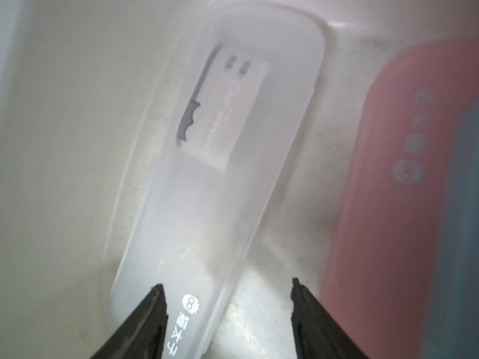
For the tool tip to get to the translucent white pencil case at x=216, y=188, move it 1.0 cm left, 2.8 cm up and 4.9 cm forward.
